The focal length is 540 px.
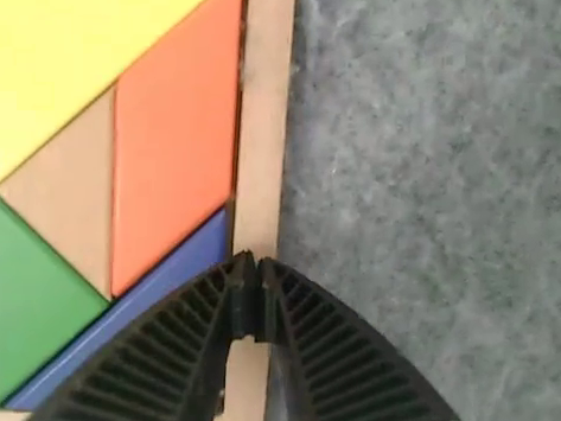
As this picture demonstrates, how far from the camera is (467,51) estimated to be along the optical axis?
0.437 feet

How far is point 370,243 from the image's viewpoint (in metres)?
0.140

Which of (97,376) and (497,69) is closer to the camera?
(97,376)

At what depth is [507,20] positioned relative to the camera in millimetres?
133

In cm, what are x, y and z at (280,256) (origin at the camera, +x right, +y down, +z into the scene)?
(0.0, 1.2, 13.8)

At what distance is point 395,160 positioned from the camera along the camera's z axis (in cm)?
13.6

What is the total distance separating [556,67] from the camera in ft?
0.446

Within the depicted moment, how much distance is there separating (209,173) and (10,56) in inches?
1.94

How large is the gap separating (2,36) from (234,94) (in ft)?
0.165

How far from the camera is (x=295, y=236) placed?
137 millimetres

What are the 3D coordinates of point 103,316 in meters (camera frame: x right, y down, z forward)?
(-0.041, 0.024, 0.127)

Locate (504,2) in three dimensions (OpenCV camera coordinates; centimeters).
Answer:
(5.5, -5.1, 13.2)

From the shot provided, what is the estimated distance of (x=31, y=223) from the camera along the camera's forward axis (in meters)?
0.121

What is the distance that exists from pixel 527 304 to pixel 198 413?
96 mm

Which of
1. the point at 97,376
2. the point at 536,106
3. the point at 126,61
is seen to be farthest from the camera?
the point at 536,106

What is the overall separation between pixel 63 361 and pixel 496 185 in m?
0.115

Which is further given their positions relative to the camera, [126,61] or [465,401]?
[465,401]

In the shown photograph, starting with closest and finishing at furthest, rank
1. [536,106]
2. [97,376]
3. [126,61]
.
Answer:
[97,376] → [126,61] → [536,106]

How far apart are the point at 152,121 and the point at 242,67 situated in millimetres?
24

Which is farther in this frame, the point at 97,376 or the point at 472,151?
the point at 472,151

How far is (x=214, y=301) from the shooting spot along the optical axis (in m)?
0.112

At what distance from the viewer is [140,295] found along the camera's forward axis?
0.416ft
